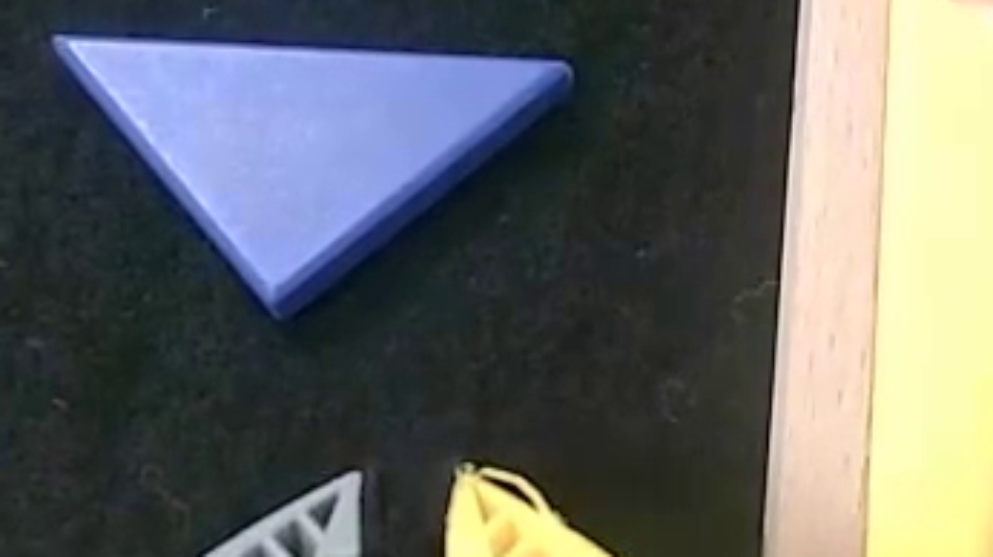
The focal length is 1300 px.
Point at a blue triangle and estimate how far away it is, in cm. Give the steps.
Position in the image: (302, 156)
Edge pixels: (300, 306), (313, 51)
Apparent size = sqrt((313 - 300)**2 + (306 - 51)**2) = 255 px
Actual size ~ 3.2 cm
Distance from the camera = focal length * actual size / apparent size = 1300 * 3.2 / 255 = 16.3 cm
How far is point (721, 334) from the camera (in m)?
0.156
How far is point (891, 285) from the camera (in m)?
0.153
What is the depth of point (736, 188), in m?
0.161
